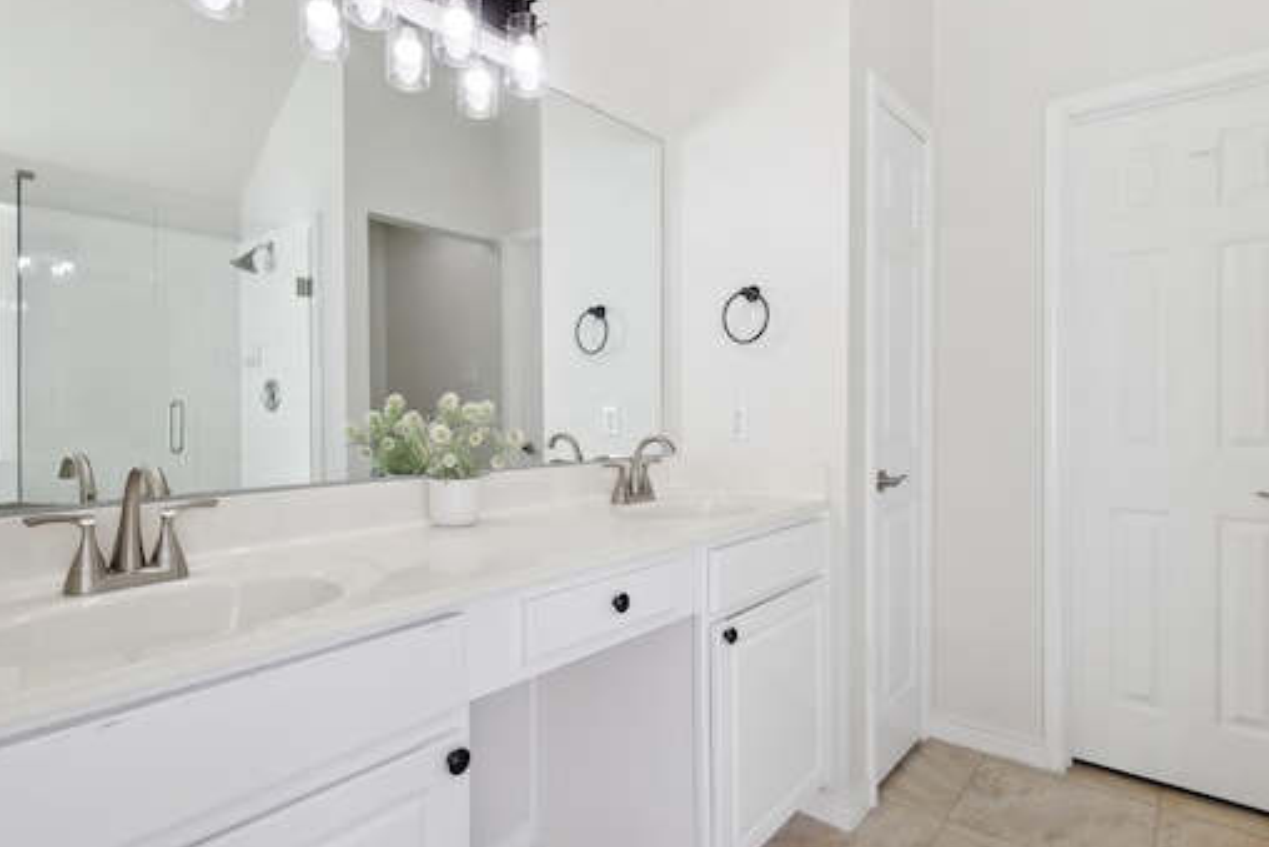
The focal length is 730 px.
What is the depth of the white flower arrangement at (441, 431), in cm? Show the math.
Edge pixels: (350, 444), (526, 439)
Actual size ≈ 38.5 cm
Size in the image = √((526 - 350)² + (444 - 439)²) = 176 px
Depth = focal length × actual size / size in the image = 730 × 38.5 / 176 = 159.7 cm
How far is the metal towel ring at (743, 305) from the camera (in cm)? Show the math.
Edge pixels: (746, 285), (745, 346)
Actual size ≈ 18.0 cm
Size in the image = √((746 - 745)² + (346 - 285)²) = 61 px
Depth = focal length × actual size / size in the image = 730 × 18.0 / 61 = 215.4 cm
